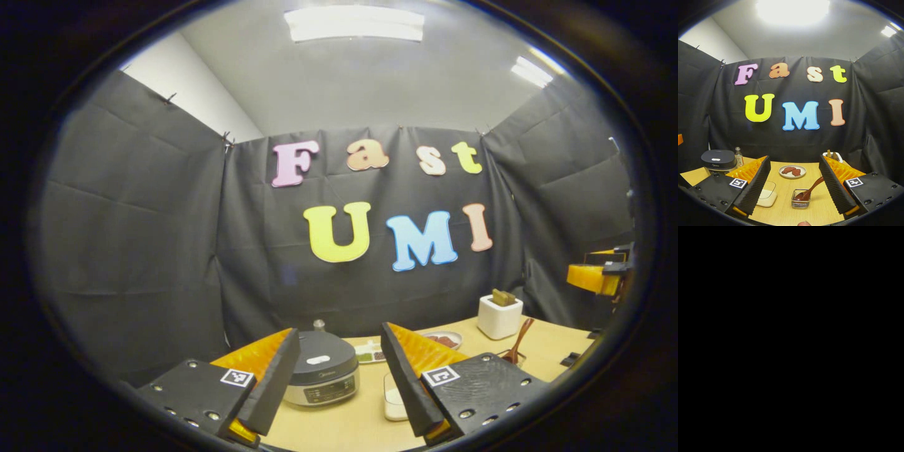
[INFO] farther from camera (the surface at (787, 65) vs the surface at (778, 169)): the surface at (787, 65)
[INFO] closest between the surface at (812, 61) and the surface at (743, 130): the surface at (743, 130)
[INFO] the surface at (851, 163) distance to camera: 0.83 m
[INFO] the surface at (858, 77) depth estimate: 0.98 m
